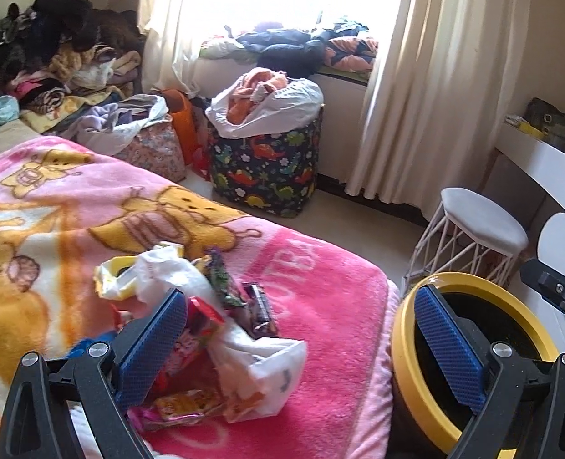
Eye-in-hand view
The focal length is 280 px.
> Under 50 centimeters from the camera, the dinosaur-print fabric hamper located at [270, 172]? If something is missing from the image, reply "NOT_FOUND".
No.
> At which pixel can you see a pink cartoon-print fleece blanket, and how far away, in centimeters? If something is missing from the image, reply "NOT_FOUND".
[311, 290], 31.2 centimeters
